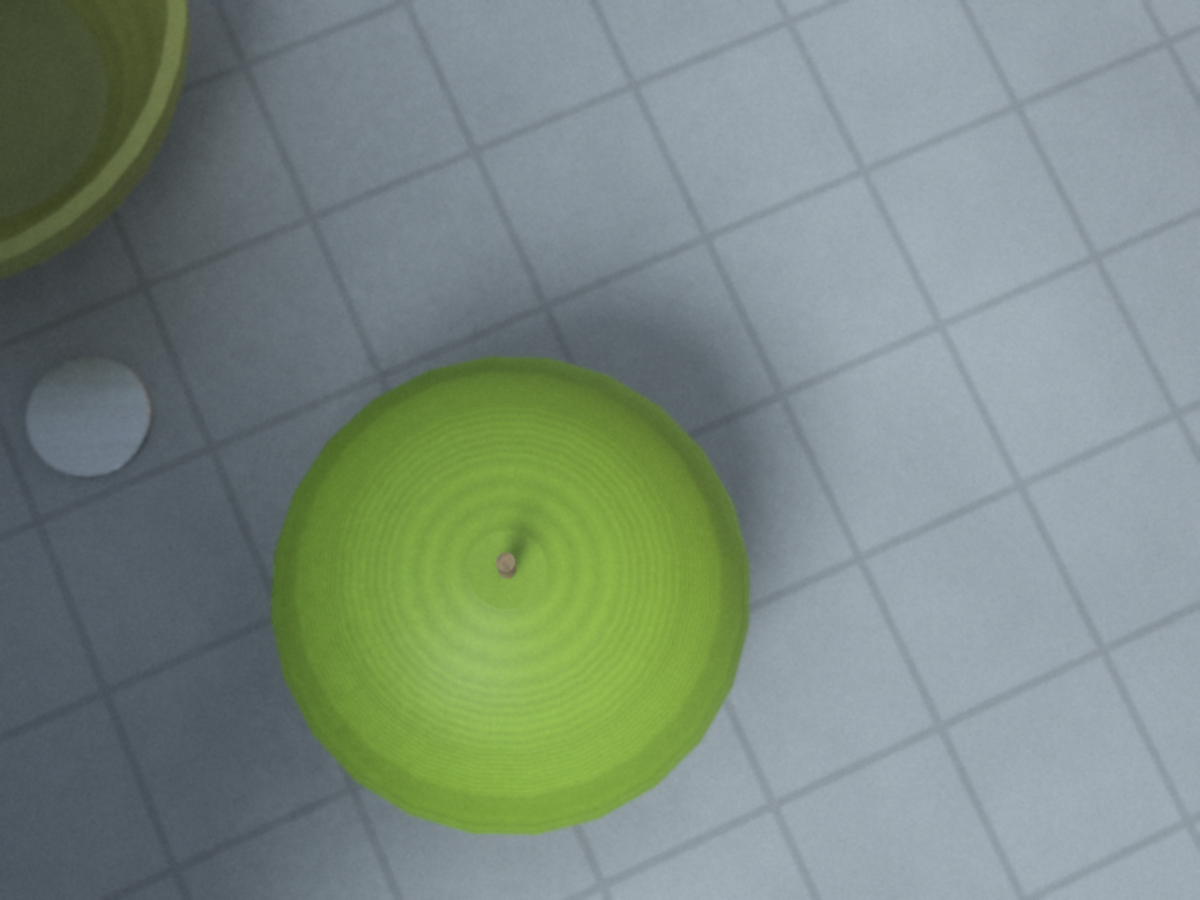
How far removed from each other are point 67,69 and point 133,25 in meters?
0.017

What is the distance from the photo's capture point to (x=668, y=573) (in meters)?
0.218

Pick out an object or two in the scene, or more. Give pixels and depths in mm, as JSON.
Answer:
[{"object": "coin", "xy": [89, 417], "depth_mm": 281}]

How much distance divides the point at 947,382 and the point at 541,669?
116mm

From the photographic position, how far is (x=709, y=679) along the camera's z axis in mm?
227

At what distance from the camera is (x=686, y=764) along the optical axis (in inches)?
10.86

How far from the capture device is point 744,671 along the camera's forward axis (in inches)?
10.99

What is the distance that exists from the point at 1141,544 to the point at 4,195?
220mm

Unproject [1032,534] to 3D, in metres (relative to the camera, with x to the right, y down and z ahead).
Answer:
(0.080, 0.016, 0.286)

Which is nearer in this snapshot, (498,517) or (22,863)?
(498,517)

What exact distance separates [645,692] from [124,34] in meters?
0.162

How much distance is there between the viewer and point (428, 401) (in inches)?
8.92

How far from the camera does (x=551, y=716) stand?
213 mm

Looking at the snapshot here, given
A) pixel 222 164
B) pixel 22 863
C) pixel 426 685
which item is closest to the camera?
pixel 426 685

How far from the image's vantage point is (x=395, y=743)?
217 millimetres

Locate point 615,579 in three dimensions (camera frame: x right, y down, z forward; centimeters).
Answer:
(0.2, 1.8, 21.4)

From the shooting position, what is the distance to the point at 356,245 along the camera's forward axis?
291 mm

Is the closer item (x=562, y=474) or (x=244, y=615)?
(x=562, y=474)
